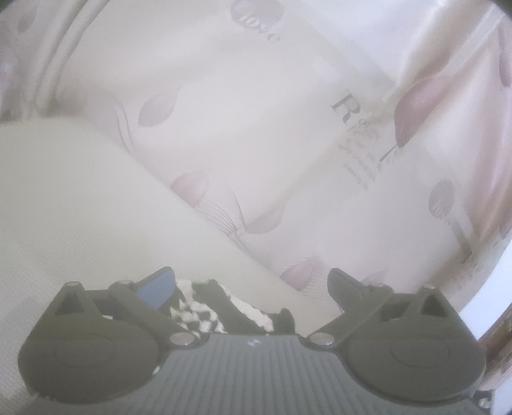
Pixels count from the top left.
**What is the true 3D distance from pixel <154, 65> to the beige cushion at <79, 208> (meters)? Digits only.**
0.244

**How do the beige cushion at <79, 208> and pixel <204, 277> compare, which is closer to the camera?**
beige cushion at <79, 208>

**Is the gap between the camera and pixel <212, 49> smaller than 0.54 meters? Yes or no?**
yes

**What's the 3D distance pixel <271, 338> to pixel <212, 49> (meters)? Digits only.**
0.363

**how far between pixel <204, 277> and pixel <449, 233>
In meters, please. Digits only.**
0.478

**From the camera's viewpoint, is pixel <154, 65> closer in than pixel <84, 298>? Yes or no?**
no

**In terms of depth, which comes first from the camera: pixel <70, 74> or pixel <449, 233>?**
pixel <70, 74>

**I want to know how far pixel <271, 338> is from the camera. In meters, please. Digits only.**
0.061

